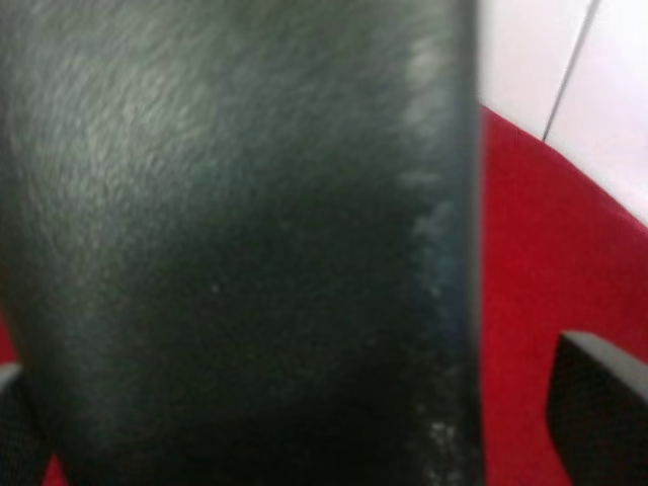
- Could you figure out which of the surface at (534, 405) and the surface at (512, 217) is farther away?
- the surface at (512, 217)
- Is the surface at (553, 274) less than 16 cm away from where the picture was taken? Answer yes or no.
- no
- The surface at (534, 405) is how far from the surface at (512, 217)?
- 12.2 cm
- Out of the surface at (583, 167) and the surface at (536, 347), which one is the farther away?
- the surface at (583, 167)
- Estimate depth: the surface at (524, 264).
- 37.2 cm
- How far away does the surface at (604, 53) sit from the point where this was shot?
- 36.0 cm
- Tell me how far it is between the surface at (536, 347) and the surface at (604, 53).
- 17.3 cm
